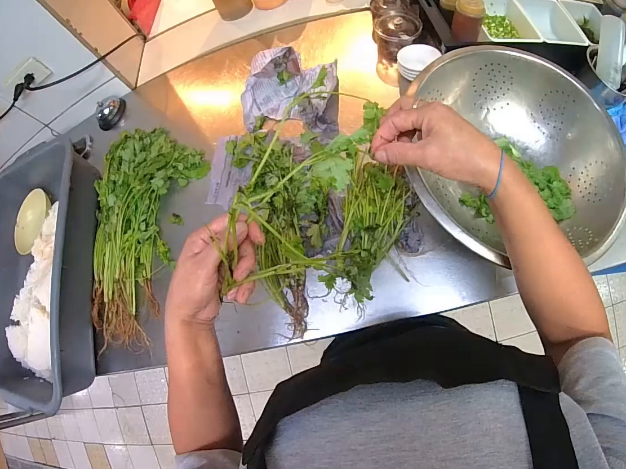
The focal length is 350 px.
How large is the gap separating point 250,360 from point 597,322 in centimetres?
127.7

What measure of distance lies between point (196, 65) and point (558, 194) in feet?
2.365

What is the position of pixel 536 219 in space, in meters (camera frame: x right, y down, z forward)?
(0.187, -0.019, 0.249)

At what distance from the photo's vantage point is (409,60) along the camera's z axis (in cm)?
48.6

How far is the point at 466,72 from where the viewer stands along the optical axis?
43.3 cm

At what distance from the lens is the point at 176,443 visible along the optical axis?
32.4 centimetres

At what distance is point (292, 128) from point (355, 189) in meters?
0.160

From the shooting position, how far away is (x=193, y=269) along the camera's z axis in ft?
0.995

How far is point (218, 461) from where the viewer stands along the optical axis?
0.904 feet

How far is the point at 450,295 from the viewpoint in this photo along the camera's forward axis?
17.87 inches

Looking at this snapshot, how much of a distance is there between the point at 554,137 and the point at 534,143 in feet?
0.125

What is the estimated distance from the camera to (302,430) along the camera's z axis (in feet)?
0.701

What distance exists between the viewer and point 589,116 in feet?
1.200

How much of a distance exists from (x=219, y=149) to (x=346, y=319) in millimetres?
351

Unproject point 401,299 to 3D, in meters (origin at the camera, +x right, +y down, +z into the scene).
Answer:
(0.123, 0.089, 0.461)

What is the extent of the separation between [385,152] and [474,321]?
1040mm

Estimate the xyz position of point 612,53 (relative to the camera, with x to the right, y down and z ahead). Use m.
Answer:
(0.504, -0.356, 0.375)

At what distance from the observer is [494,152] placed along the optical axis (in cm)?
25.2
